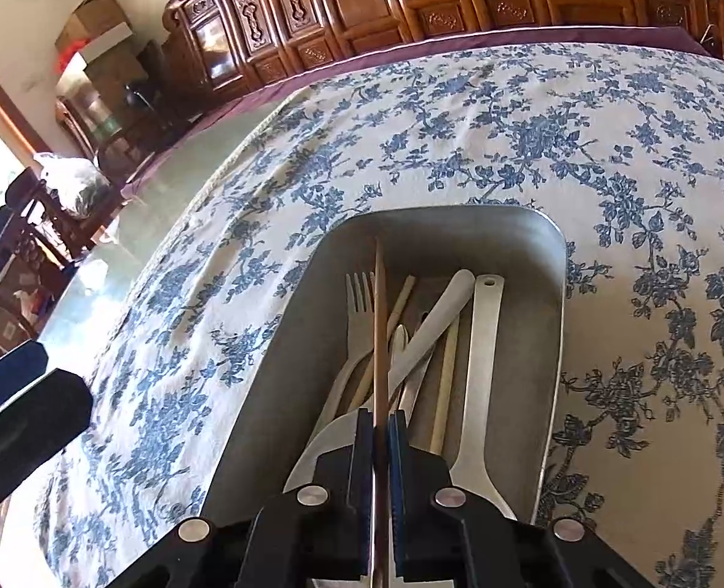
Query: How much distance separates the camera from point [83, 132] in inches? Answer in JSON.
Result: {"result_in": 51.9}
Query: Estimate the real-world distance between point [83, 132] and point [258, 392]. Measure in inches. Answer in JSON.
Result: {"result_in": 75.6}
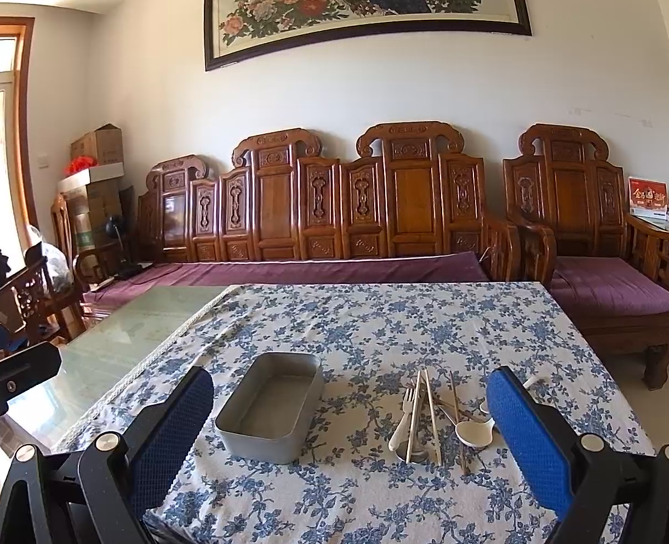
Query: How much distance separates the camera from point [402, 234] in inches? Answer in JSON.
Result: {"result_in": 62.0}
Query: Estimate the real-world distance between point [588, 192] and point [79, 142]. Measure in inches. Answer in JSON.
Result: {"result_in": 125.5}
